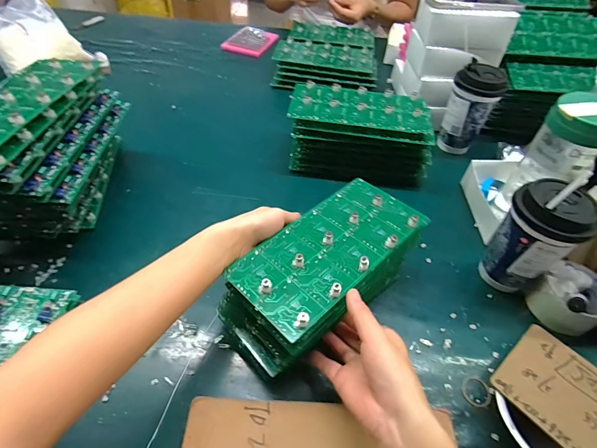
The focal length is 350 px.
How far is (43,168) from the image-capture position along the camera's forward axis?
415mm

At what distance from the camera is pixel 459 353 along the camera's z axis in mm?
416

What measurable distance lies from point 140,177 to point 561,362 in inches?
25.35

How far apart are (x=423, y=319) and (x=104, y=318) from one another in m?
0.36

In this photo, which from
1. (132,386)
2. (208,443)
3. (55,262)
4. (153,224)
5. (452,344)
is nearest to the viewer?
(208,443)

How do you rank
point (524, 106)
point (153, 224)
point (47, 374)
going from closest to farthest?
point (47, 374) → point (153, 224) → point (524, 106)

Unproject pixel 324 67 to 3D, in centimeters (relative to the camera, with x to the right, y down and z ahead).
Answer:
(6.1, -36.9, 81.5)

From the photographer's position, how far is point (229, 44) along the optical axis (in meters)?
0.97

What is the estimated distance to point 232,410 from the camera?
34.3 cm

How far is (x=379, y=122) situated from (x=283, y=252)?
31.0cm

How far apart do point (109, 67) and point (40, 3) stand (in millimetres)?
191

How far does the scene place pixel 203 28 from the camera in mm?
1051

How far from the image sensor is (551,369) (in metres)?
0.37

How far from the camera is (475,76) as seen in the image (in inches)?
24.08

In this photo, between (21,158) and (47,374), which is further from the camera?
(21,158)

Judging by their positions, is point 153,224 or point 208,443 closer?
point 208,443

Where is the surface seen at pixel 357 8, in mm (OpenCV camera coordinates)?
(173, -635, 1019)

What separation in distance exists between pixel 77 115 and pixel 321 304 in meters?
0.42

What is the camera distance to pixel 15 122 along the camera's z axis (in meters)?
0.38

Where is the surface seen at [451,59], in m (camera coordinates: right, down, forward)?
(0.277, -0.298, 0.629)

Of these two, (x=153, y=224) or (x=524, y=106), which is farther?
(x=524, y=106)

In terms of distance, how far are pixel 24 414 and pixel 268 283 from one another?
0.635 feet

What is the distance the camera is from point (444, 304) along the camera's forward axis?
18.32 inches
